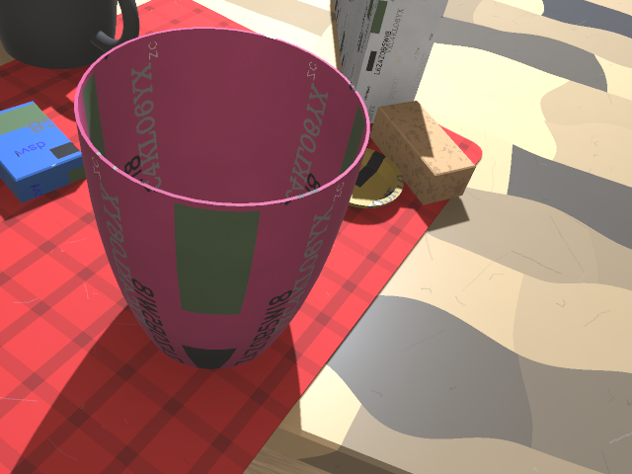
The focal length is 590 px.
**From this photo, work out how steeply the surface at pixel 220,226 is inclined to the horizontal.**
About 90°.

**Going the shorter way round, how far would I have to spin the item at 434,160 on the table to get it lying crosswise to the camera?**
About 64°.

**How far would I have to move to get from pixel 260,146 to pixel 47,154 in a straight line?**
About 12.6 centimetres.

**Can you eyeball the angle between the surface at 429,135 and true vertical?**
About 90°.

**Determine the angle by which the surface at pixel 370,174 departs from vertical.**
About 89°.

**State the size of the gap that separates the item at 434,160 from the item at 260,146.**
About 10.4 centimetres.

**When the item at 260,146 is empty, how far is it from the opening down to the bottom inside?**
About 11.8 centimetres.

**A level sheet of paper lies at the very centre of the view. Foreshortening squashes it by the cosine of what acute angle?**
About 43°.

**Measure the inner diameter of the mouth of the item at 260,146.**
About 9.7 centimetres.

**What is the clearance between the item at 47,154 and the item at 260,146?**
About 7.2 centimetres.

